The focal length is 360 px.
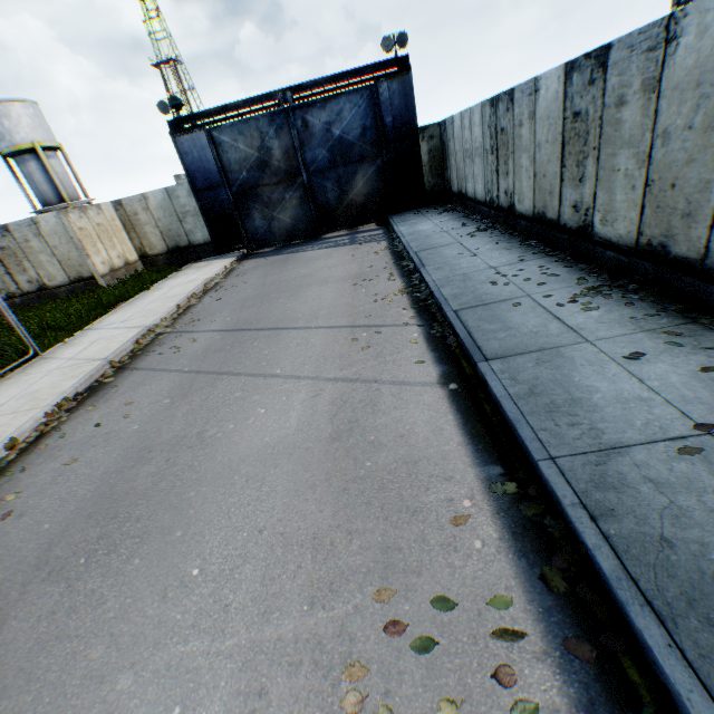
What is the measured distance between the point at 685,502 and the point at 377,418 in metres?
2.95

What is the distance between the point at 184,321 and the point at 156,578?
8.28m

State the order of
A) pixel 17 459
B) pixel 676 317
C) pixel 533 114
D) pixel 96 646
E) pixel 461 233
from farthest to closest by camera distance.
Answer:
pixel 461 233 > pixel 533 114 > pixel 17 459 > pixel 676 317 > pixel 96 646

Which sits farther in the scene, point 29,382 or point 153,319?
point 153,319

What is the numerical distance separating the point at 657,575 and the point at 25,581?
5536 millimetres

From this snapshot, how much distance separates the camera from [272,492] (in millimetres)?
3928

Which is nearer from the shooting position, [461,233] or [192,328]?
[192,328]

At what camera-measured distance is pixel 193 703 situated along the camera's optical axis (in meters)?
2.43

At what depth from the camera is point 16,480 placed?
5.21m

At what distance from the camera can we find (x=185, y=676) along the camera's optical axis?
102 inches

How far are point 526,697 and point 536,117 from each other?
9.77m

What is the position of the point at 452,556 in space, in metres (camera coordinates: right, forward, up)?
(0.78, 2.91, -1.62)

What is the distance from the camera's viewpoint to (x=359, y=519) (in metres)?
3.40

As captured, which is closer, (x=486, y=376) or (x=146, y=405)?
(x=486, y=376)

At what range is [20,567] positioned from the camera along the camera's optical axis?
3.79 meters

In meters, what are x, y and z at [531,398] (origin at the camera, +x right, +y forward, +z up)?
(1.97, 4.04, -0.47)

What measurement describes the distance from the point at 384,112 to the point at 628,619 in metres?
18.7

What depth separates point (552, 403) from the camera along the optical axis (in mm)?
3898

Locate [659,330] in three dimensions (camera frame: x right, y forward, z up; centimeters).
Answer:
(392, 462, 34)

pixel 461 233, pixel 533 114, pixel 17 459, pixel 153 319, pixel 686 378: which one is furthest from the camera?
pixel 461 233

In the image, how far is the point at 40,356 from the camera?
9.76 metres

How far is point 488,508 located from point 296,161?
58.7ft

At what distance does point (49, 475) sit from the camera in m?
5.12
